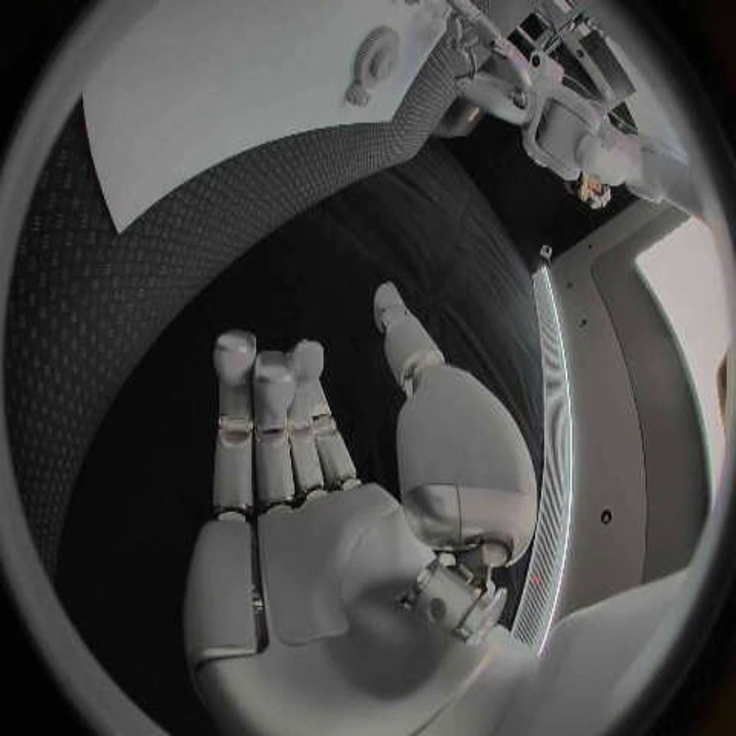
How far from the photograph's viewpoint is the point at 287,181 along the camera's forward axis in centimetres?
18.8

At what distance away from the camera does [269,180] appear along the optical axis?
6.36 inches

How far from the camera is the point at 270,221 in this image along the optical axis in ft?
0.72

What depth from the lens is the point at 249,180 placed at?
5.48 inches

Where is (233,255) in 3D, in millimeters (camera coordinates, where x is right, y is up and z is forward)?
(-148, 103, 196)

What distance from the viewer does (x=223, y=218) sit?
0.14 m

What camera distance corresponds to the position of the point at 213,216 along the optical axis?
0.13 metres

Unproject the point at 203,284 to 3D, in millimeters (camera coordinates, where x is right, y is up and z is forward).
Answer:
(-172, 71, 176)

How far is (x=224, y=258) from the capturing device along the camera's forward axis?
184 mm

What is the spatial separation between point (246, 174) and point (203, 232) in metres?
0.06

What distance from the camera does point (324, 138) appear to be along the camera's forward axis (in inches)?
7.00

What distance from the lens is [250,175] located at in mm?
136

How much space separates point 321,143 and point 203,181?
145mm

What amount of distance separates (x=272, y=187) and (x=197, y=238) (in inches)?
3.56

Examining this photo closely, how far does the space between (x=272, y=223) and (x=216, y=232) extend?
0.293 feet

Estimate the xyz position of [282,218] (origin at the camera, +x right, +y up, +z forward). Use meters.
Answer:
(-0.107, 0.159, 0.236)
